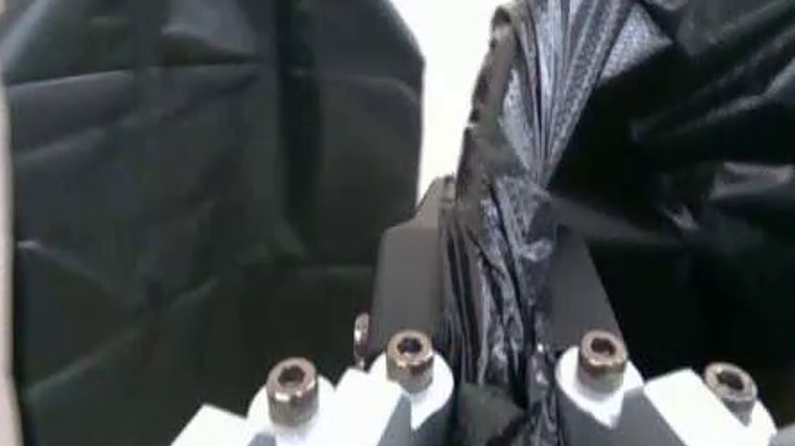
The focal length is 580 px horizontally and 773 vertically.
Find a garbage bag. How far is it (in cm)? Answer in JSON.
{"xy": [215, 70], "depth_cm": 37.1}
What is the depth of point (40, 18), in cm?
27.9
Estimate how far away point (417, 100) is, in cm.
45.6
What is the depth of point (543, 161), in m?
0.11
